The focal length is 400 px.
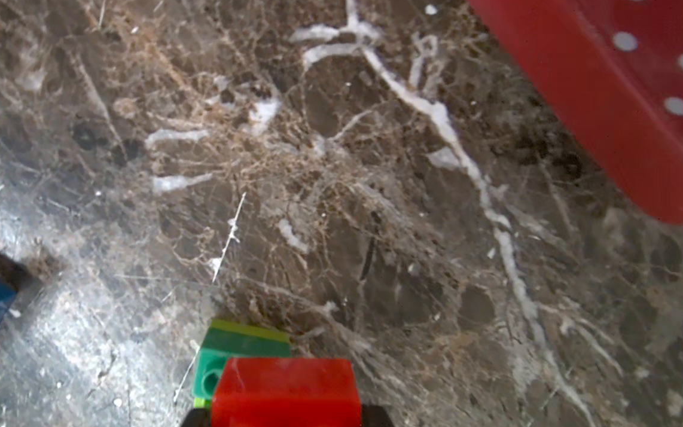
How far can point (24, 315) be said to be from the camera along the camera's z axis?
142 mm

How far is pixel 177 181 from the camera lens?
0.492 ft

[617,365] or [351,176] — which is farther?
[617,365]

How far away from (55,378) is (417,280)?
14.9 cm

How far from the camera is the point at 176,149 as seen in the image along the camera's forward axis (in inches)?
5.86

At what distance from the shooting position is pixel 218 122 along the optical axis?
0.151 metres

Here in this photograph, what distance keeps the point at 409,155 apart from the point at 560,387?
112 mm

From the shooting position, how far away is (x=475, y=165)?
0.172m

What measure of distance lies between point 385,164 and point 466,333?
7.3 centimetres

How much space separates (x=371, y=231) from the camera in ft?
0.544

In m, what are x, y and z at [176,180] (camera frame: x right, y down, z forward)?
(-0.065, -0.012, 0.150)

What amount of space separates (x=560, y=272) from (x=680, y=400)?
7.6 cm

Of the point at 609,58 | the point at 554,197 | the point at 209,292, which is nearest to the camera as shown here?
the point at 609,58

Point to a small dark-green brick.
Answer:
(217, 362)

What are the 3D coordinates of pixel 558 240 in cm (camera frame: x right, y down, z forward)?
(8.8, 1.0, 18.1)

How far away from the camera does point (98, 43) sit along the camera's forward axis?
0.462 feet

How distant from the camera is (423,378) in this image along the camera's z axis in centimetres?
17.4

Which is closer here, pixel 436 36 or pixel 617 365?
pixel 436 36
